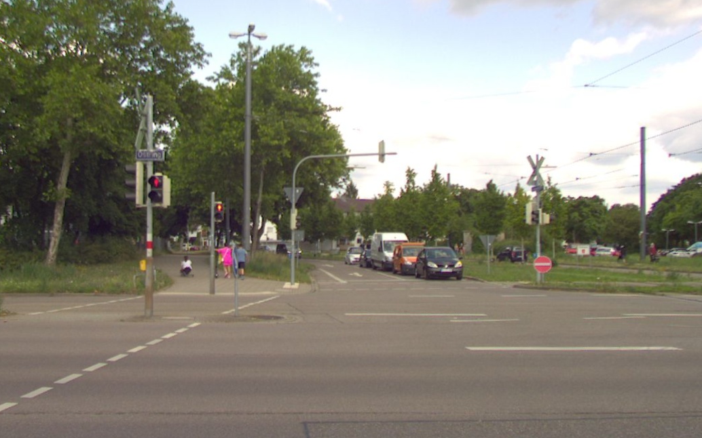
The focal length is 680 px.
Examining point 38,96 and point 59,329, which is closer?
point 59,329

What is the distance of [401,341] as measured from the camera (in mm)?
10357

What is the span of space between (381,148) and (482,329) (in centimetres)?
1717

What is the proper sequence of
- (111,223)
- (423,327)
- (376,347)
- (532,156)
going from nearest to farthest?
(376,347) < (423,327) < (532,156) < (111,223)

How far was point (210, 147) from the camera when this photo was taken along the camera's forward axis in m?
38.2

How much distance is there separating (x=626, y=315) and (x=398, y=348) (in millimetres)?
7451

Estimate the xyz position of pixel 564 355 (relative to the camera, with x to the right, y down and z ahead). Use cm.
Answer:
(274, 175, 953)

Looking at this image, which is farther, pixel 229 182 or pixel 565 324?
pixel 229 182

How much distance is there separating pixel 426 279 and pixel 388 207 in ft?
91.5

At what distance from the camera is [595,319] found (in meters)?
14.2

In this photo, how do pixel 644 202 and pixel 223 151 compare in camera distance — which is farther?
pixel 644 202

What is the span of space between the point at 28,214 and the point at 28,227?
1142mm

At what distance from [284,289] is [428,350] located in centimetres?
1650

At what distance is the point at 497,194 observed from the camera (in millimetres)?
63334

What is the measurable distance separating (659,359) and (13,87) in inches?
845

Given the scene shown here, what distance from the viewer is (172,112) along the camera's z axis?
25916 mm

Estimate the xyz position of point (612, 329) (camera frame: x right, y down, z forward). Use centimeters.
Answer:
(437, 183, 1255)

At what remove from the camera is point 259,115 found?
3703 cm

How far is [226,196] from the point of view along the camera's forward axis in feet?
169

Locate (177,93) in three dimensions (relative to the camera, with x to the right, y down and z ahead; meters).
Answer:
(-7.26, -5.15, 27.78)

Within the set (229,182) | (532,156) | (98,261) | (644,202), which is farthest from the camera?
(644,202)

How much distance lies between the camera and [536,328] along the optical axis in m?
12.6

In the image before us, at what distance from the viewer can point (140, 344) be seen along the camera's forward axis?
31.3 ft
